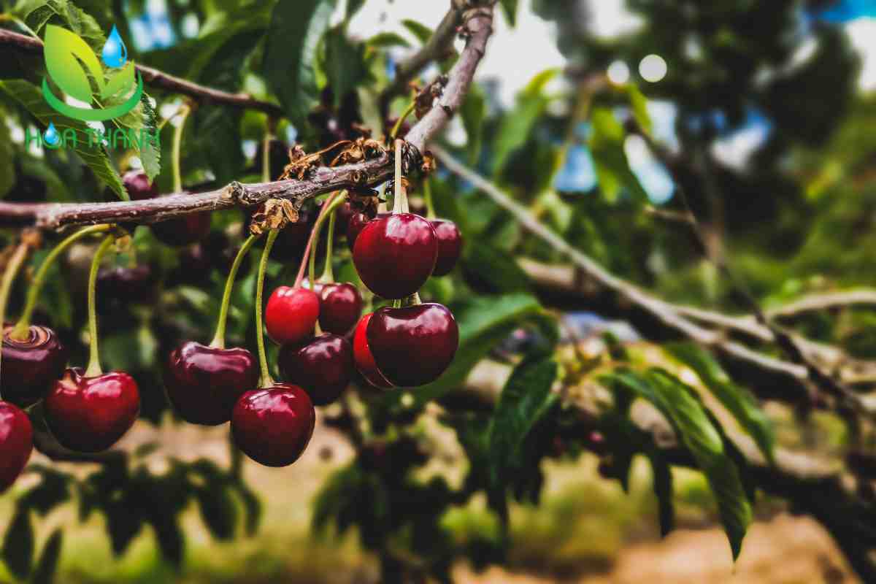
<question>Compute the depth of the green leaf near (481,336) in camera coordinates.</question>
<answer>0.303 m</answer>
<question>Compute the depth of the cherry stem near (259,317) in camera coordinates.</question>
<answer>0.204 m</answer>
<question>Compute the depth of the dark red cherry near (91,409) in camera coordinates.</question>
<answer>0.196 m</answer>
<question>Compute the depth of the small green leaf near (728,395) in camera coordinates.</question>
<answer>0.309 m</answer>
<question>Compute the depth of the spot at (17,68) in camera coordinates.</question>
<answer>0.241 m</answer>
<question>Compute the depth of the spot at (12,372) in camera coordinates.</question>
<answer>0.188 m</answer>
